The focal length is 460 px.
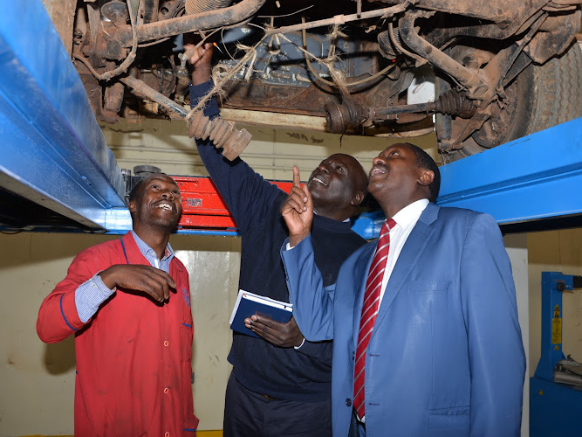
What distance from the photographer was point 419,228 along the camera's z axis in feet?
4.51

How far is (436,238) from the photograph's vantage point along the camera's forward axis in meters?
1.32

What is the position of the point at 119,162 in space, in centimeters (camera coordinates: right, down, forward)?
(-171, -56, 456)

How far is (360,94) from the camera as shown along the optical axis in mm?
2471

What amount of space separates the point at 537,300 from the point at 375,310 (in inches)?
168

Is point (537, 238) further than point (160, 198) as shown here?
Yes

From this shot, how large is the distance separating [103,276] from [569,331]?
5.05m

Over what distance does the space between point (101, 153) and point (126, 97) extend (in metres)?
0.79

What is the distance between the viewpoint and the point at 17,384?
416 centimetres

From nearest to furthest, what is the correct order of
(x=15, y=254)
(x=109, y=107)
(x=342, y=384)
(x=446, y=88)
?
(x=342, y=384) < (x=109, y=107) < (x=446, y=88) < (x=15, y=254)

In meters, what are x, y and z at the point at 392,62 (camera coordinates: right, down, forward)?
(0.51, -0.79, 2.29)

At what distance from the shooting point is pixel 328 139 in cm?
495

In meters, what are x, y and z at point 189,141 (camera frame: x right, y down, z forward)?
(-1.05, -0.80, 4.75)

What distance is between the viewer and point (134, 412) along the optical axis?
172 centimetres

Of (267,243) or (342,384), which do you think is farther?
(267,243)

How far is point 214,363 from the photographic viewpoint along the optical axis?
4446 mm

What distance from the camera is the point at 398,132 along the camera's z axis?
2.63m

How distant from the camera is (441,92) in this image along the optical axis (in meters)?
2.22

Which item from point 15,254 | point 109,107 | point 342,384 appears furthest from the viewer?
point 15,254

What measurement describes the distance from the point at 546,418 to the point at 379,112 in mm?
3434

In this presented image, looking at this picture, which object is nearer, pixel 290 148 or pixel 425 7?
pixel 425 7

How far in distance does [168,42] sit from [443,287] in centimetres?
149

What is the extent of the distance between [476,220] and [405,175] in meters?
0.34
